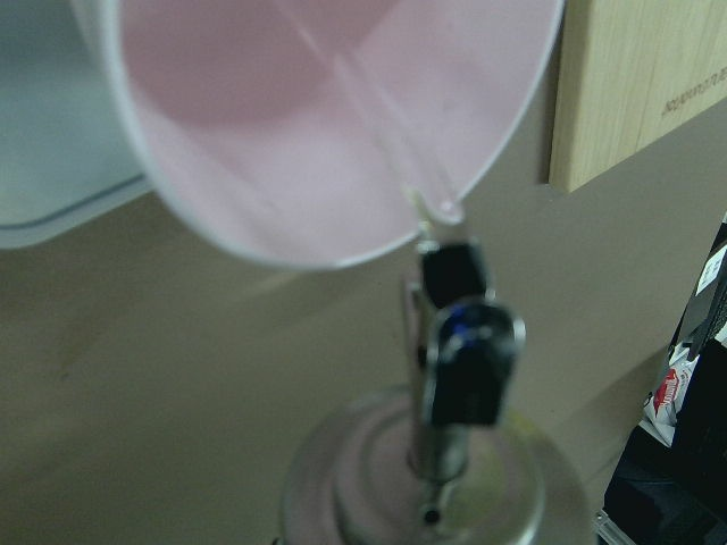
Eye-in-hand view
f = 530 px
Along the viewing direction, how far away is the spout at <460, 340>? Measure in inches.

4.7 inches

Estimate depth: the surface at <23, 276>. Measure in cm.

18.7 centimetres

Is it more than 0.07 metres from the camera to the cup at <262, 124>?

Yes

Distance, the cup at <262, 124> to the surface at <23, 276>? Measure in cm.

12.0 centimetres

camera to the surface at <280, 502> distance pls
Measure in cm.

37.0 centimetres

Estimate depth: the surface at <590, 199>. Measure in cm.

38.4 centimetres

